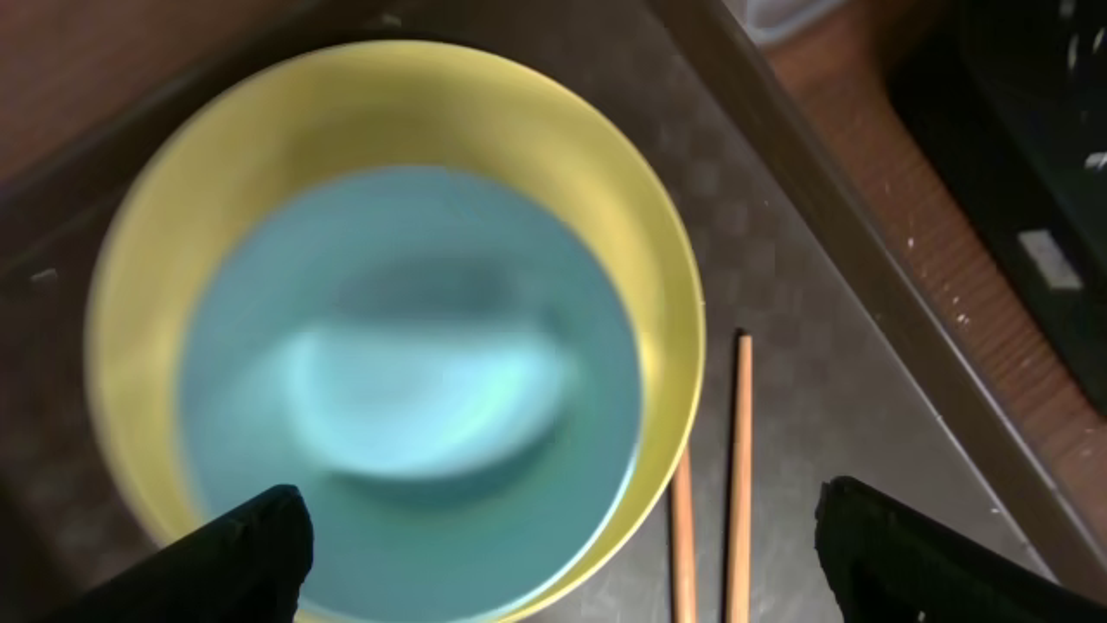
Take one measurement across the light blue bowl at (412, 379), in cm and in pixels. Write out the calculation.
True size ≈ 13.7 cm
Edges: (250, 234), (575, 559)
Size in pixels = √((575 - 250)² + (559 - 234)²) = 460 px
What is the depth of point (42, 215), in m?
0.185
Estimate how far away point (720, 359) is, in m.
0.199
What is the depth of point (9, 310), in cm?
18.4
